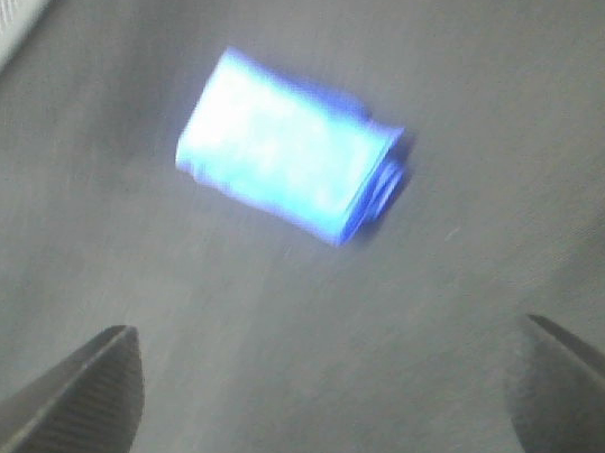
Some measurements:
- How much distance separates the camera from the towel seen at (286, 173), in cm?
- The towel seen at (286, 173) sits about 48.3 cm away.
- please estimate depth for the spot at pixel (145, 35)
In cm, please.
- 62.6 cm.
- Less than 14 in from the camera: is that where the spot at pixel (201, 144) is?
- no
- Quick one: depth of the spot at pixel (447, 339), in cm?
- It's 45.1 cm away.
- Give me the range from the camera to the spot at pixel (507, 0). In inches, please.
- Somewhere near 19.9 in.
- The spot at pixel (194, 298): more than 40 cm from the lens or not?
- yes
